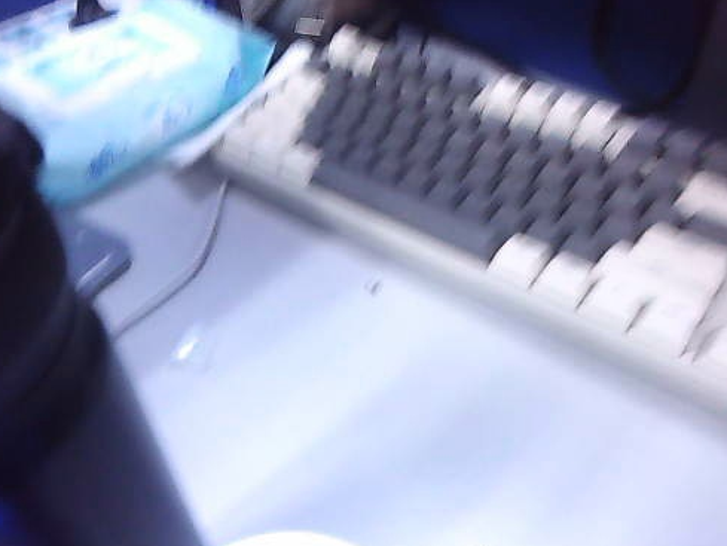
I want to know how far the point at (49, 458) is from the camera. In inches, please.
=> 4.6
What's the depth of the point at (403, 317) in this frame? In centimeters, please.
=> 35.5
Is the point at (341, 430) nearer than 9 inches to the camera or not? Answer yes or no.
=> no
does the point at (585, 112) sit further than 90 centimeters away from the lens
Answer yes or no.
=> no
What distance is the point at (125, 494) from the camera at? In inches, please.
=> 5.5
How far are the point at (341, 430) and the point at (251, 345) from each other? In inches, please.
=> 2.8
